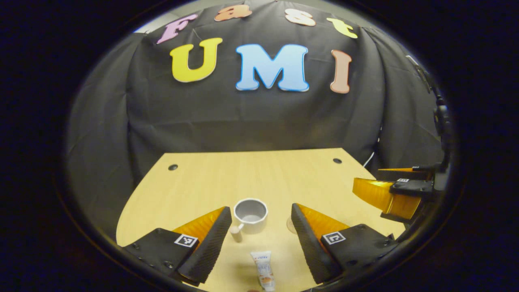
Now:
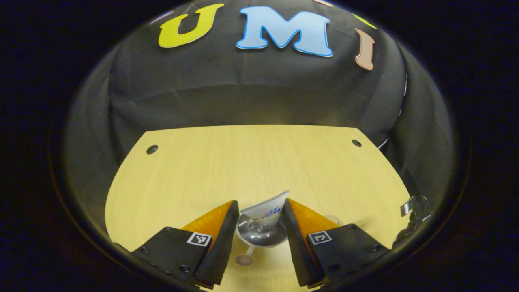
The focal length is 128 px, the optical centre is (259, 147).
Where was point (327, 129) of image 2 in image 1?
[311, 151]
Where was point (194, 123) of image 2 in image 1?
[207, 149]
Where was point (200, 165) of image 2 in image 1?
[212, 174]
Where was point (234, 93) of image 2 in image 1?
[237, 127]
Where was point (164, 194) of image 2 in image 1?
[184, 190]
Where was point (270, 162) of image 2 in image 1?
[261, 172]
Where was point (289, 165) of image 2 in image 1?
[275, 174]
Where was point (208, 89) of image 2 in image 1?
[219, 123]
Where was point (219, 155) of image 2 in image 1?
[226, 168]
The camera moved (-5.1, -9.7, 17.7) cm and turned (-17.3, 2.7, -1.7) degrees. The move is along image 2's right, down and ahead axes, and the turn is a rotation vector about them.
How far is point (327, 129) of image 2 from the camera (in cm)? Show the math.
Match in image 1: (311, 151)
Lens distortion: too large to triangulate
Depth ≈ 59.7 cm
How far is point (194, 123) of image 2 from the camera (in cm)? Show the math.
Match in image 1: (207, 149)
Lens distortion: too large to triangulate
Depth ≈ 58.8 cm
